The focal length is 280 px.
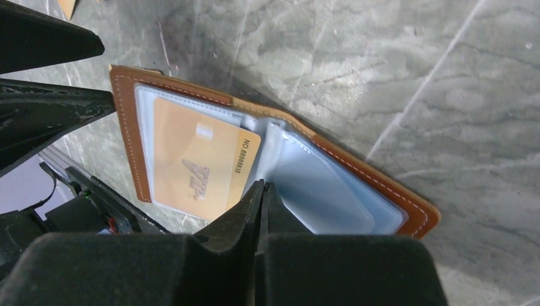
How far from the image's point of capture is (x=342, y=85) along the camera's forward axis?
0.106 meters

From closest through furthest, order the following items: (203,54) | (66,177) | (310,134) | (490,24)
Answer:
(490,24) < (310,134) < (203,54) < (66,177)

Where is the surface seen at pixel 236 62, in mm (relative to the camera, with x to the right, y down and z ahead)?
(-16, -44, 134)

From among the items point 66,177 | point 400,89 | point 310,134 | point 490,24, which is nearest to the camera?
point 490,24

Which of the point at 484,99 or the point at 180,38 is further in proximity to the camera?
the point at 180,38

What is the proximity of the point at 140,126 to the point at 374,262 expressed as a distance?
0.142 m

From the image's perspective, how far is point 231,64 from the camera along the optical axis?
0.137 m

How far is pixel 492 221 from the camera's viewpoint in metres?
0.095

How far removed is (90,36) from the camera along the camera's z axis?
0.502 ft

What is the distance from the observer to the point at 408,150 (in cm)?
10.2

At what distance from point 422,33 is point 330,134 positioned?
2.00 inches

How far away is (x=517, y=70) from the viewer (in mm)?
73

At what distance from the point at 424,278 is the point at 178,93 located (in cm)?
12.4

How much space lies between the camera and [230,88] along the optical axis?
0.145 metres

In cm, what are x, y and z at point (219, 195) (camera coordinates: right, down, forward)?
(-2.9, 2.5, 16.5)

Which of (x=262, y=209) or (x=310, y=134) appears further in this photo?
(x=310, y=134)

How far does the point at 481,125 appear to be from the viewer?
0.275 feet

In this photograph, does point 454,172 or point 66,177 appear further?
point 66,177

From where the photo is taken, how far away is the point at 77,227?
15.01 inches

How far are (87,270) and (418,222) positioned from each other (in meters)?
0.113

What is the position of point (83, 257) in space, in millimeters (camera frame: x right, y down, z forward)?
(-21, 12, 32)

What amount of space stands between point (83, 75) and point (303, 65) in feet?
0.784
